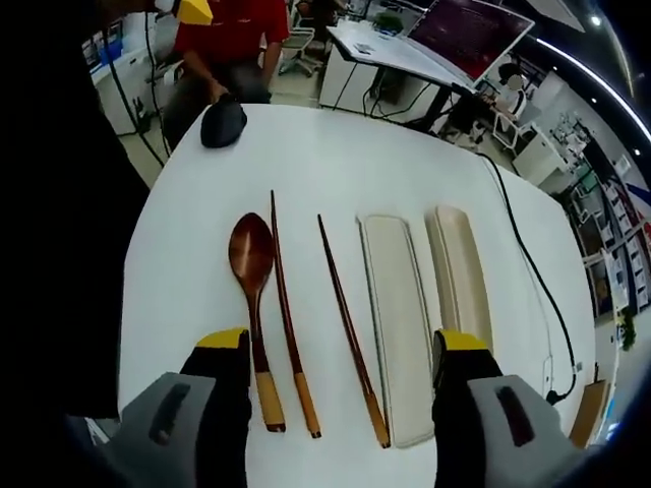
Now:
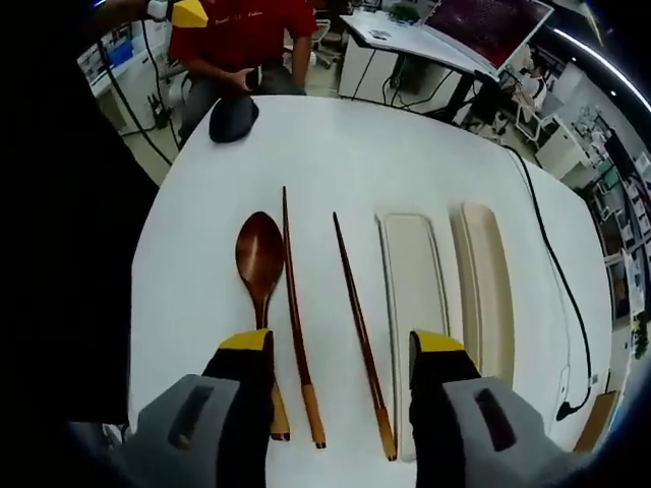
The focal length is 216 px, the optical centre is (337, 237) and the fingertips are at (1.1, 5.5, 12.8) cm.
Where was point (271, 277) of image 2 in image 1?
[262, 273]
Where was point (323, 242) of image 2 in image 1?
[309, 242]
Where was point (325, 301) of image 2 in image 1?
[313, 296]
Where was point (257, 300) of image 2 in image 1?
[250, 295]
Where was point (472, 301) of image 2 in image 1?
[449, 297]
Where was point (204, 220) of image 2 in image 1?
[196, 221]
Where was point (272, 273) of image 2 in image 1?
[263, 270]
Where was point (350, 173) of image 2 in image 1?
[332, 178]
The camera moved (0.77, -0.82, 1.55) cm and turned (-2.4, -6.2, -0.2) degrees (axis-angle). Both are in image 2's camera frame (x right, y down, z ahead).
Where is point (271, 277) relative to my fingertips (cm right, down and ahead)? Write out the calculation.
Same point in image 1: (262, 273)
Lens distortion: too large to triangulate
Depth by eye ~ 15.5 cm
Right of the camera ~ -5.0 cm
Down from the camera ~ 3.0 cm
From the fingertips = (right, down, depth) - fingertips = (-5.0, 3.0, 15.5) - (1.1, 5.5, 12.8) = (-6.1, -2.5, 2.7) cm
Between the fingers? no
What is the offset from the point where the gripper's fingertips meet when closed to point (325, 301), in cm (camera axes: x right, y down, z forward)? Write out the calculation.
Same point in image 1: (313, 296)
Lens distortion: small
With the camera's turn undone = (313, 296) rotated by (2.4, 6.2, 0.2) degrees = (336, 286)
Parallax in y = 286 - 301 = -15 px
Pixels from centre = 286 - 237 = 49 px
Depth = (focal length * move down - pixels from centre * move ahead) / parallax = (216 * (-0.82) - 49 * 1.55) / (-15) = (-177.12 - 75.95) / (-15) = -253.07 / (-15) = 16.9 cm
Right of the camera ~ -0.9 cm
Down from the camera ~ 5.2 cm
From the fingertips = (right, down, depth) - fingertips = (-0.9, 5.2, 16.9) - (1.1, 5.5, 12.8) = (-2.0, -0.3, 4.1) cm
Between the fingers? no
